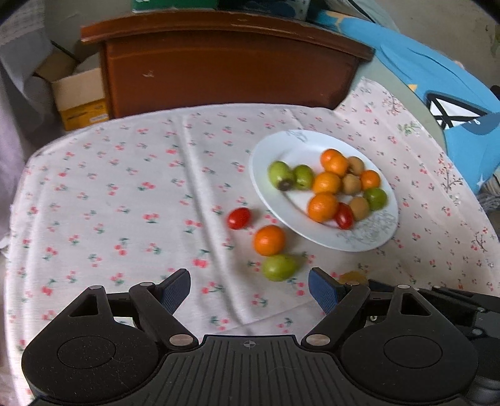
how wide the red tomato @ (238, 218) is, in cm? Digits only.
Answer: 2.5
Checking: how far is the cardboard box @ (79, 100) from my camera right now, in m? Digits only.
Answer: 0.332
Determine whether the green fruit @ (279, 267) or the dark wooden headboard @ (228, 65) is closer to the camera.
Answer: green fruit
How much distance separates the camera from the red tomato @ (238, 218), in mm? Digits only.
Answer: 217
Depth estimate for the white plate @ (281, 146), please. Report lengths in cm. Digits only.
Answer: 30.4
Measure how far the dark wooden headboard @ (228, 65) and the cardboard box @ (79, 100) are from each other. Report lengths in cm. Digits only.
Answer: 31.1
